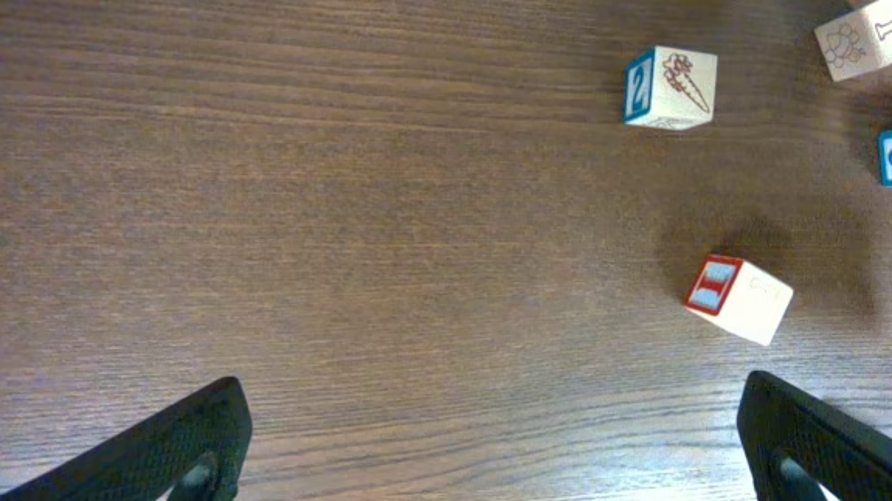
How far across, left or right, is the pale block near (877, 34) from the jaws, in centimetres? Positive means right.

18.4

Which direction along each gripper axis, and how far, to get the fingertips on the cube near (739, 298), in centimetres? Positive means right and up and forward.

[11.1, -5.9, 12.1]

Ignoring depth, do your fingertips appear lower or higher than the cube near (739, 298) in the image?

Lower

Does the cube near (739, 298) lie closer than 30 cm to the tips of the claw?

Yes

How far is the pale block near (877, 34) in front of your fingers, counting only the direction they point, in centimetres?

18.6

